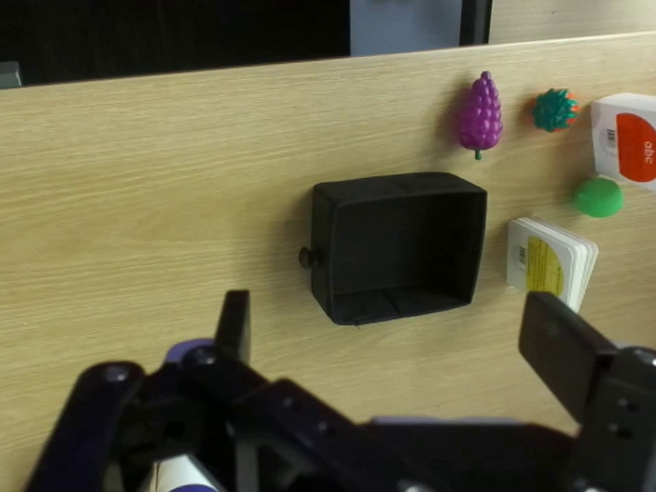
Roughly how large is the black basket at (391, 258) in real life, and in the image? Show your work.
Actual size ≈ 19.9 cm
Edge pixels: (299, 257), (483, 239)
Size in the image = √((483 - 299)² + (257 - 239)²) = 185 px
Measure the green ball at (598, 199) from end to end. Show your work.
Actual size ≈ 4.7 cm
Edge pixels: (598, 177), (598, 216)
Size in the image = 216 - 177 = 39 px
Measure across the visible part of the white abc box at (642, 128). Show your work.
Actual size ≈ 9.3 cm
Edge pixels: (628, 180), (652, 95)
Size in the image = √((652 - 628)² + (180 - 95)²) = 88 px
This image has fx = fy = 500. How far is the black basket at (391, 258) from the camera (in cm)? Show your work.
Depth = focal length × actual size / size in the image = 500 × 19.9 / 185 = 53.8 cm
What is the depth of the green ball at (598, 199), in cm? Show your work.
Depth = focal length × actual size / size in the image = 500 × 4.7 / 39 = 60.3 cm
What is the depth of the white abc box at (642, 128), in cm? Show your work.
Depth = focal length × actual size / size in the image = 500 × 9.3 / 88 = 52.8 cm
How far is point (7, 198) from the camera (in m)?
0.461
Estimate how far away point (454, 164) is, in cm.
56.3
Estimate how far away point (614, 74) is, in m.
0.565
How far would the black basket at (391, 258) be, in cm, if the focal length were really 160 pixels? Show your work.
Depth = focal length × actual size / size in the image = 160 × 19.9 / 185 = 17.2 cm
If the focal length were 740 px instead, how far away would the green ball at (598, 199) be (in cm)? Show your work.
Depth = focal length × actual size / size in the image = 740 × 4.7 / 39 = 89.2 cm
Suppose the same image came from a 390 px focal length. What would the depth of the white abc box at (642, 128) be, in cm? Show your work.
Depth = focal length × actual size / size in the image = 390 × 9.3 / 88 = 41.2 cm
